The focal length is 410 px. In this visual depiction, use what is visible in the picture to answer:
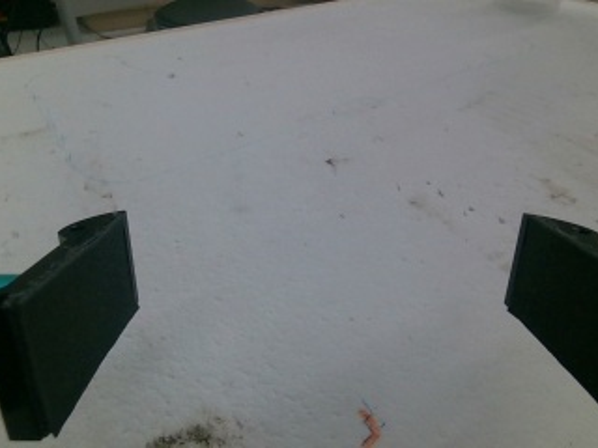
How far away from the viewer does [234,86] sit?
0.946ft

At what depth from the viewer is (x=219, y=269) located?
0.16 metres

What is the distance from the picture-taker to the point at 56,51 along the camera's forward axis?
32.3 cm

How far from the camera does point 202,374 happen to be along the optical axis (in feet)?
0.42

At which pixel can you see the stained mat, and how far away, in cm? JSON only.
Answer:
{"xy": [309, 140], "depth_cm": 23.8}

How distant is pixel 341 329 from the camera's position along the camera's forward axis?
0.14 metres

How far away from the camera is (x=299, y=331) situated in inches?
5.59

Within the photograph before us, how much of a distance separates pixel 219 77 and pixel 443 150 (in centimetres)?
16.9

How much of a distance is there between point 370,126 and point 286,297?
0.14 m

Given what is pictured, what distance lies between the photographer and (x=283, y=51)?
1.139 feet

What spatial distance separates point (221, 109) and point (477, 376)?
0.690 ft

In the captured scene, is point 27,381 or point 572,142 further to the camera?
point 572,142

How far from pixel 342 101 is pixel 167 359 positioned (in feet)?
0.69

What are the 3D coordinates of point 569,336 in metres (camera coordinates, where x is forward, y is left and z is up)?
(0.081, -0.053, -0.022)

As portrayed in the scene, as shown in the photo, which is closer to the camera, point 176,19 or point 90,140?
point 90,140

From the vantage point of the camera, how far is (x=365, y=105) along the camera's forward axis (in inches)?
10.88

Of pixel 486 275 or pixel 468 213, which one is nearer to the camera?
pixel 486 275

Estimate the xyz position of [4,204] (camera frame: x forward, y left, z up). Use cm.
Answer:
(18.3, 13.8, 0.9)

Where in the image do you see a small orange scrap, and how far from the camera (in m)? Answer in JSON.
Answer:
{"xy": [370, 428], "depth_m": 0.119}
